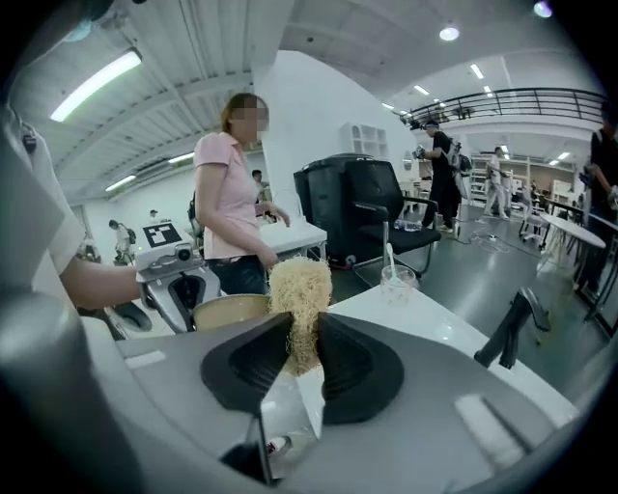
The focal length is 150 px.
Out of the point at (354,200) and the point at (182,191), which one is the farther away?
the point at (182,191)
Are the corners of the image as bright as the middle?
No, the corners are dark, while the middle of the image is bright.
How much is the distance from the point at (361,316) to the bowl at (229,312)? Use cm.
around 36.0 cm
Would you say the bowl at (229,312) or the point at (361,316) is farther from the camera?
the point at (361,316)
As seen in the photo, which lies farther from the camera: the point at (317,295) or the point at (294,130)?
the point at (294,130)
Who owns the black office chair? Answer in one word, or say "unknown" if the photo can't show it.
Unknown
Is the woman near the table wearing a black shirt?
No, her shirt is pink.
